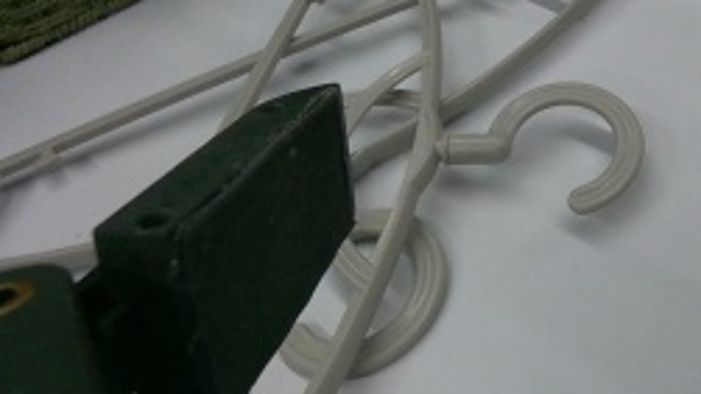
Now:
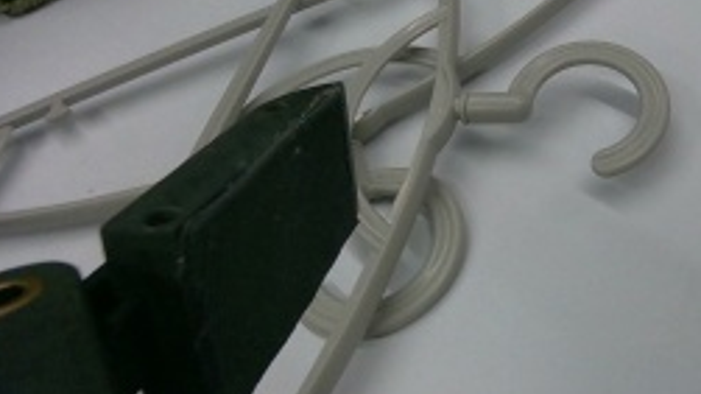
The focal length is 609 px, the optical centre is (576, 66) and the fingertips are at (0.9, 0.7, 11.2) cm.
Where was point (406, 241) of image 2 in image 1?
[389, 280]
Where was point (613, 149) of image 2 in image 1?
[590, 186]
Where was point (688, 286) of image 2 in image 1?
[665, 317]
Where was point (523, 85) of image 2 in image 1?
[503, 126]
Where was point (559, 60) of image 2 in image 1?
[538, 101]
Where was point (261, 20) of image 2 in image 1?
[250, 65]
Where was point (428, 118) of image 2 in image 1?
[411, 160]
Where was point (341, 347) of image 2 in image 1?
[326, 384]
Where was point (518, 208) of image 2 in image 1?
[498, 246]
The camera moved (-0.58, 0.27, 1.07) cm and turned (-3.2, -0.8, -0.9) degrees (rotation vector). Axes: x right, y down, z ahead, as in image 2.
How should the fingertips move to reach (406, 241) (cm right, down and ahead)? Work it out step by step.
In image 1: (389, 280)
Lens distortion: small
Corrected for the turn = (389, 280) rotated by (3.2, 0.8, 0.9) degrees = (398, 239)
Disparity in x = 398 - 406 = -8 px, too small to triangulate
Estimated depth: about 20.7 cm
Right of the camera = (x - centre x) * depth / focal length = (406 - 576) * 20.7 / 609 = -5.8 cm
Down from the camera = (y - centre y) * depth / focal length = (241 - 66) * 20.7 / 609 = 5.9 cm
From the fingertips = (right, down, depth) - fingertips = (-5.8, 5.9, 20.7) - (0.9, 0.7, 11.2) = (-6.7, 5.2, 9.5) cm
Between the fingers? no
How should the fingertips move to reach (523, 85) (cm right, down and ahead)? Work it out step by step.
In image 1: (503, 126)
Lens distortion: small
Corrected for the turn = (503, 126) rotated by (3.2, 0.8, 0.9) degrees = (511, 91)
Disparity in x = 511 - 523 = -12 px
Pixels from centre = 511 - 576 = -65 px
Depth = (focal length * move right - pixels from centre * move ahead) / disparity = (609 * (-0.58) - (-65) * 1.07) / (-12) = (-353.22 - (-69.55)) / (-12) = -283.67 / (-12) = 23.6 cm
Right of the camera = (x - centre x) * depth / focal length = (523 - 576) * 23.6 / 609 = -2.1 cm
Down from the camera = (y - centre y) * depth / focal length = (85 - 66) * 23.6 / 609 = 0.7 cm
From the fingertips = (right, down, depth) - fingertips = (-2.1, 0.7, 23.6) - (0.9, 0.7, 11.2) = (-3.0, 0.0, 12.4) cm
Between the fingers? no
